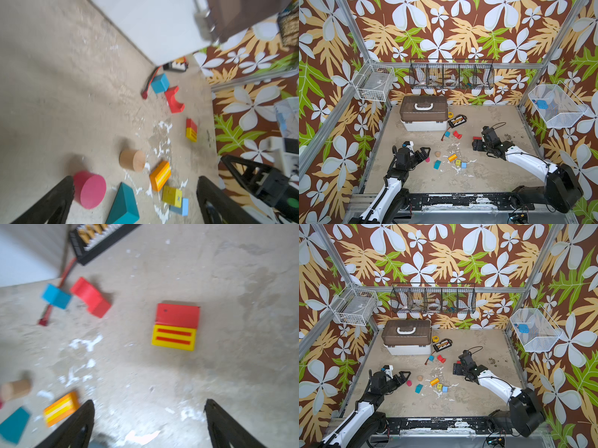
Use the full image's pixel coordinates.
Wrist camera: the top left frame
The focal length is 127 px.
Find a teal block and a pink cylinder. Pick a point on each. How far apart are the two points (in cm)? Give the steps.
Teal block: pixel (123, 206), depth ≈ 16.6 cm
Pink cylinder: pixel (90, 189), depth ≈ 12.8 cm
Offset across the image ≈ 5.2 cm
Depth offset = 16.6 - 12.8 = 3.8 cm
Distance = sqrt(offset across the image^2 + depth offset^2) = sqrt(5.2^2 + 3.8^2) = 6.4 cm
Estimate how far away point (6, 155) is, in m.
0.11
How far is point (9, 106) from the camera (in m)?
0.11
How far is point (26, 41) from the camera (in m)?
0.13
